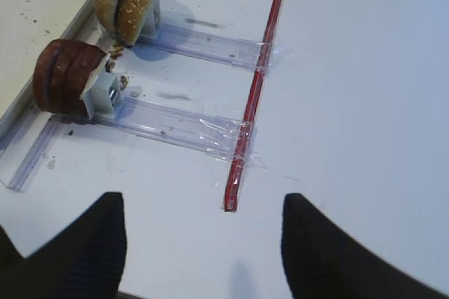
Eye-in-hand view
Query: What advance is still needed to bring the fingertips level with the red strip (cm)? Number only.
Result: 24
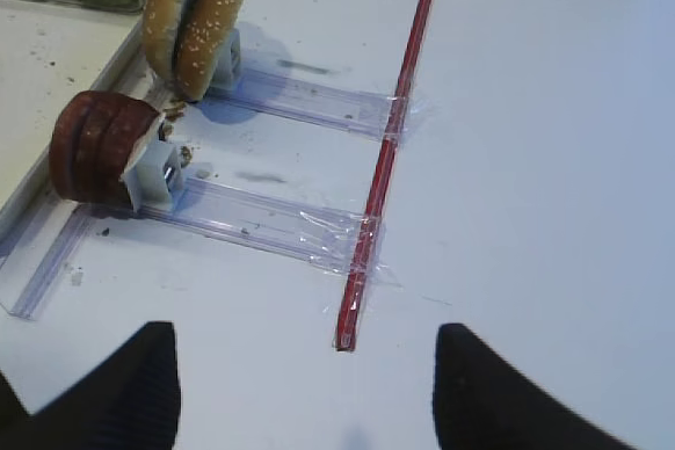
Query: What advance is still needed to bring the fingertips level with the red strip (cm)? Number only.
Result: 25
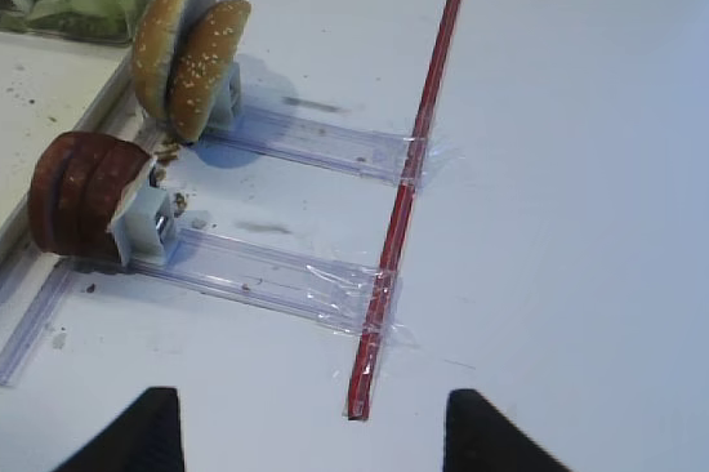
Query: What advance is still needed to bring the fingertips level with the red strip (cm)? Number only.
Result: 17
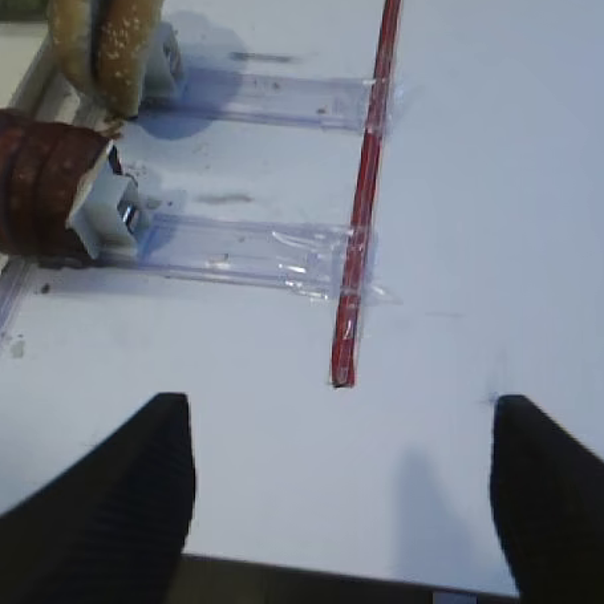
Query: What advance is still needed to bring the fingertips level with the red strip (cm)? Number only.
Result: 27
